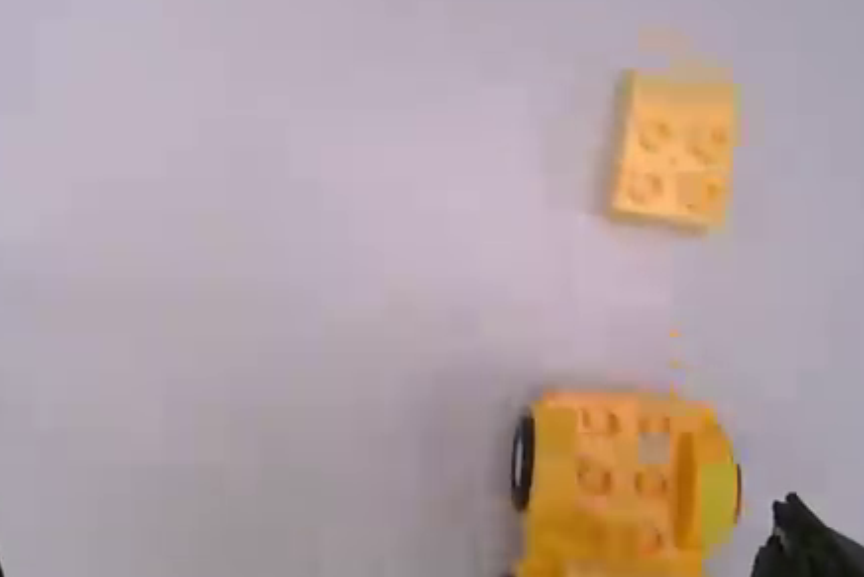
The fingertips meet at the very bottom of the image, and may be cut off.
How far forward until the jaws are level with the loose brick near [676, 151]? 149 mm
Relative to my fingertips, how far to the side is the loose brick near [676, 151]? right by 89 mm
